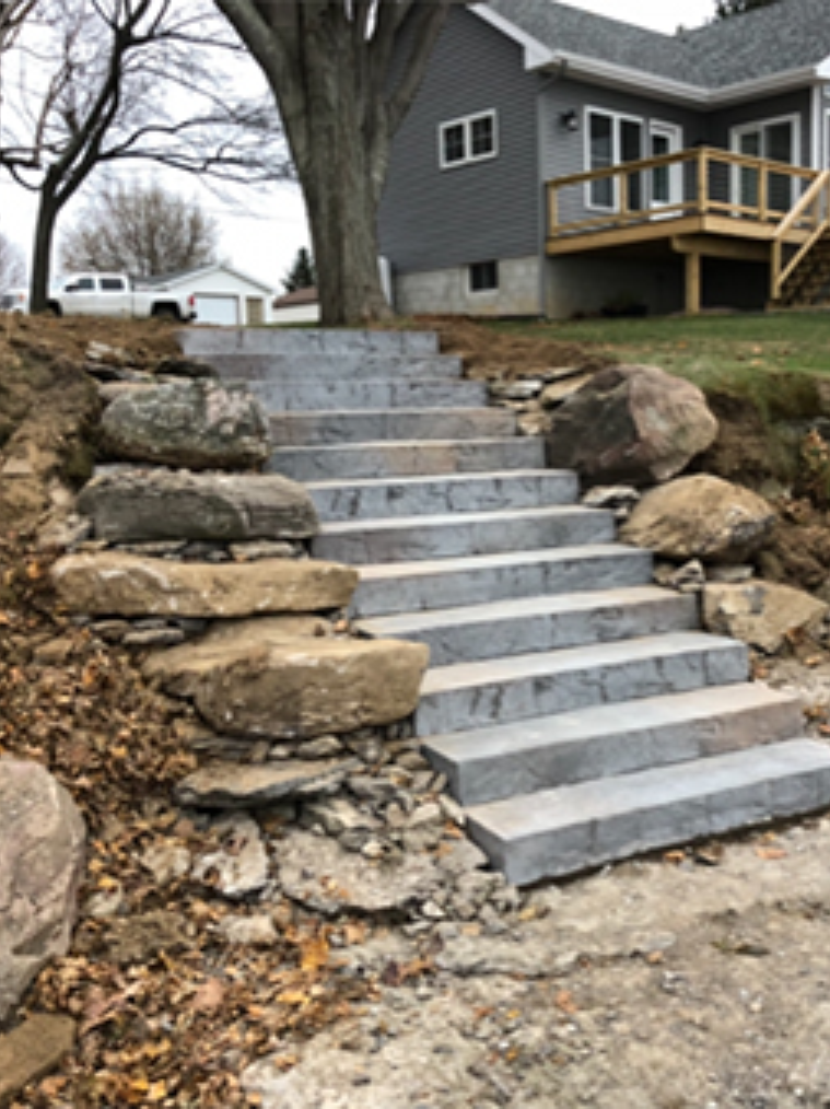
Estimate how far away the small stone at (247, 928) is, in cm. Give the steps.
Edges: (218, 932), (277, 929)
Actual size: about 18.3 cm
Apparent size = sqrt((277 - 218)^2 + (932 - 929)^2) = 59 px
Focal length: about 1110 px
Depth = focal length * actual size / apparent size = 1110 * 18.3 / 59 = 344.3 cm
